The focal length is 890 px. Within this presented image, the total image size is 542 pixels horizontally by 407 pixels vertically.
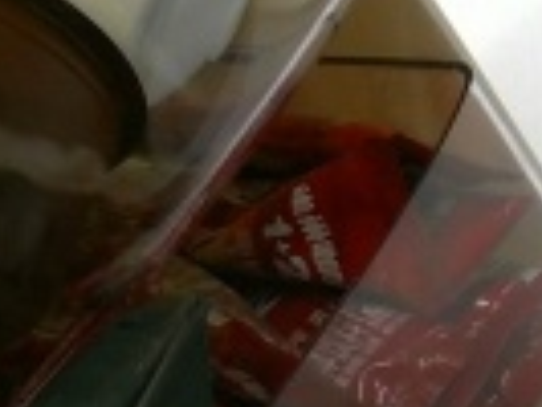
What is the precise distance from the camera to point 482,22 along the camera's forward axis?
11.94 inches

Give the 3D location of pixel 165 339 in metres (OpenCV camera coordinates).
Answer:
(-0.010, 0.013, 0.087)

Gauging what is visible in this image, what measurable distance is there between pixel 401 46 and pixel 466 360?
0.049m

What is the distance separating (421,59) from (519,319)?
4.6 centimetres

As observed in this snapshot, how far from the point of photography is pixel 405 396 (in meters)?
0.131

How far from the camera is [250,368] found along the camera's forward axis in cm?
13.7

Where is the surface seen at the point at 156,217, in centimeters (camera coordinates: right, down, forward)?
(-1.2, 0.2, 10.2)

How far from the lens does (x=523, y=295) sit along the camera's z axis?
0.144m

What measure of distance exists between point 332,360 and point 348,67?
0.045 meters

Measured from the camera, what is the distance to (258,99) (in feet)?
0.345

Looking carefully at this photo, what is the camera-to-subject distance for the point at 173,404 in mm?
85

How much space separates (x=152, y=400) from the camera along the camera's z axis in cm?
8.0

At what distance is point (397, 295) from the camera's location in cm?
13.1

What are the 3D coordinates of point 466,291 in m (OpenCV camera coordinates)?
(0.031, 0.014, 0.138)

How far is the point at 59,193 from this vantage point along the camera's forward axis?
0.096 metres

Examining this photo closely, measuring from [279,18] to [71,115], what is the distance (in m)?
0.031
